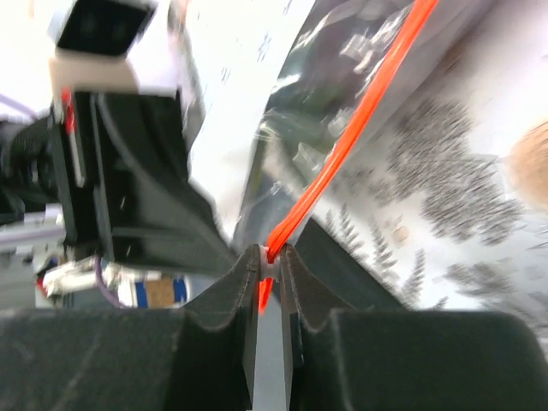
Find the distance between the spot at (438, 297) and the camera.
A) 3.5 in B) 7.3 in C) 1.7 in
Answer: B
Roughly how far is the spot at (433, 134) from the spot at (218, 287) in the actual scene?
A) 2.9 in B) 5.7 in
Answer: B
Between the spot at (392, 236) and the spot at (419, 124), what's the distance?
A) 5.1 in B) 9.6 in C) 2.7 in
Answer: C
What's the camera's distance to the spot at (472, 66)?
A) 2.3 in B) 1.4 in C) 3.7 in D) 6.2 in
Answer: D
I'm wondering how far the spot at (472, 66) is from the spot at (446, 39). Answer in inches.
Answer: 0.7 in
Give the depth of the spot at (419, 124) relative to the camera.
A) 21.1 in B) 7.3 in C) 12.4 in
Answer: B
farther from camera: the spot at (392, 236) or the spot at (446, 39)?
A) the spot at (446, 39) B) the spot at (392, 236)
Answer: B
